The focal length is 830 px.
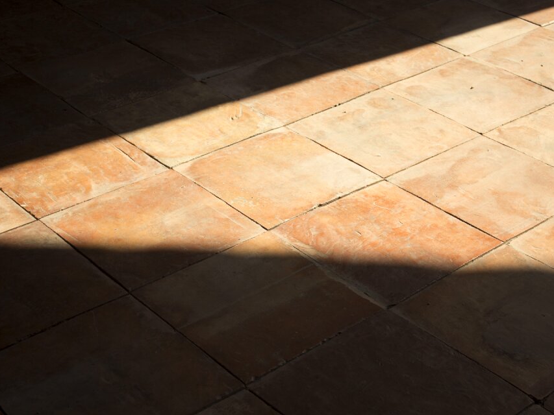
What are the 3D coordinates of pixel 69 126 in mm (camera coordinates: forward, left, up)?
(5526, 1383, 540)

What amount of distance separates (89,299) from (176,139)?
5.32 feet

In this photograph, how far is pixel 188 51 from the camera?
650cm

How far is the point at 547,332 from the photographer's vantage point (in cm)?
396

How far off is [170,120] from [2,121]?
113 centimetres

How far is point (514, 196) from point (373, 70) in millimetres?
1852

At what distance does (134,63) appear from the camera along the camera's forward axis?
6335 millimetres

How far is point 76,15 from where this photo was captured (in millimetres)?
7095

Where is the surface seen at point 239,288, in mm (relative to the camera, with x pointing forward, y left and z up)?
(4193, 188, -410)

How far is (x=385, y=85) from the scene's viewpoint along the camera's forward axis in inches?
241

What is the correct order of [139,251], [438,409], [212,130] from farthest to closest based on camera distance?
[212,130], [139,251], [438,409]

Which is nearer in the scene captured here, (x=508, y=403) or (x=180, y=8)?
(x=508, y=403)

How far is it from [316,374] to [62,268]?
1484 millimetres

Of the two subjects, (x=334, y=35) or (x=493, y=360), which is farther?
(x=334, y=35)

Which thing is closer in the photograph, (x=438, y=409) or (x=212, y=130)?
(x=438, y=409)

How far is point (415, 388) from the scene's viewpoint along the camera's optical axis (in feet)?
12.0

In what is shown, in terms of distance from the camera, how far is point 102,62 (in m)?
6.33

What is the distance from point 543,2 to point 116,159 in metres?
4.44

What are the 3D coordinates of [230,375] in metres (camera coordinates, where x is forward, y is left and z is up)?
(3.70, 0.21, -0.75)

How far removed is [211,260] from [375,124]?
1.81 metres

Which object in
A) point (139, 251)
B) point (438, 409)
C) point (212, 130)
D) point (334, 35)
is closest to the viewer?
point (438, 409)

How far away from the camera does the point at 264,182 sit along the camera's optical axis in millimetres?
4981

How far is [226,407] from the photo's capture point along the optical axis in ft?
11.6
